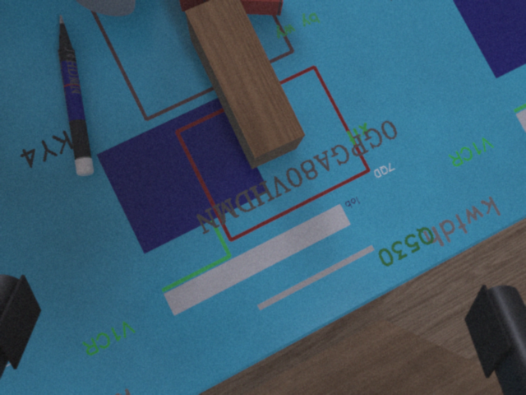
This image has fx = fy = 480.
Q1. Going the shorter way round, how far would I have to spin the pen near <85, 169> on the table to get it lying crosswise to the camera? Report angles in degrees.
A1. 79

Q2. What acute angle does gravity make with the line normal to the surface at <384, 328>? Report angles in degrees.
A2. 90

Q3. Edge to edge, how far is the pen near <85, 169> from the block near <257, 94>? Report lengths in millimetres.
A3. 62

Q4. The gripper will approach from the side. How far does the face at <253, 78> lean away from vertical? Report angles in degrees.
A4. 90

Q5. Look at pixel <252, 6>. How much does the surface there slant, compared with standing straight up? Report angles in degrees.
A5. 0

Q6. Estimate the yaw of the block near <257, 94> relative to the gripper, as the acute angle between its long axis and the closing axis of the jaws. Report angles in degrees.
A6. 63

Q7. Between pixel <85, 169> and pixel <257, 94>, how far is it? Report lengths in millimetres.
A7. 97

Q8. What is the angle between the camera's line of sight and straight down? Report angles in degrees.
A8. 7

